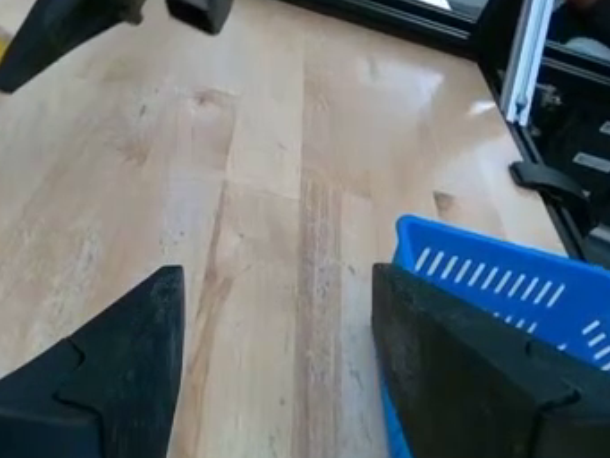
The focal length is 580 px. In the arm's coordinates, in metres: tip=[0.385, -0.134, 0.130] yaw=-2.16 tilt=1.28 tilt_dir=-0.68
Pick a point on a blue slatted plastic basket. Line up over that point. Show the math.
Blue slatted plastic basket: at (560, 299)
Spot straight below the gripper: below the picture
Error right in the picture ≈ 0.182 m
Error up in the picture ≈ 0.109 m
Picture right, in the arm's axes = (cos(yaw), sin(yaw)) = (cos(-2.16), sin(-2.16)) = (-0.556, -0.831)
Picture up, in the arm's axes = (-sin(yaw), cos(yaw)) = (0.831, -0.556)
Move = error right * picture right + error up * picture up = 0.182 * (-0.556, -0.831) + 0.109 * (0.831, -0.556) = (-0.011, -0.212) m
New position = tip + move = (0.385, -0.134) + (-0.011, -0.212) = (0.374, -0.346) m
Distance to move = sqrt((-0.011)^2 + (-0.212)^2) = 0.212 m
Lined up before moving (within 0.02 m)? 0.212 >= 0.02, so no
